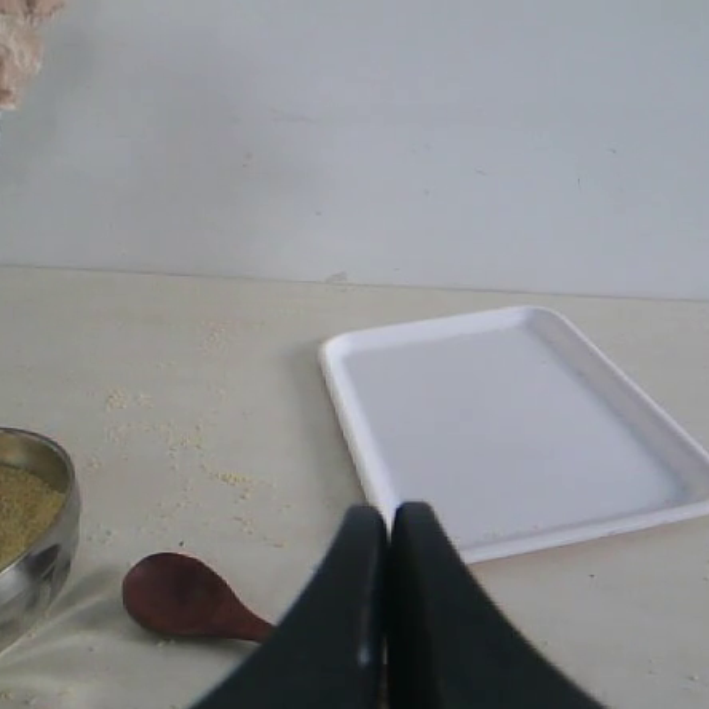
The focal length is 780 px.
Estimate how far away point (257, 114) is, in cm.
65.8
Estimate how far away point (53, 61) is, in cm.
66.9
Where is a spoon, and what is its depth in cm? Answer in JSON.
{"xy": [181, 596], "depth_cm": 37.5}
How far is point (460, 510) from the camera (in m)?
0.44
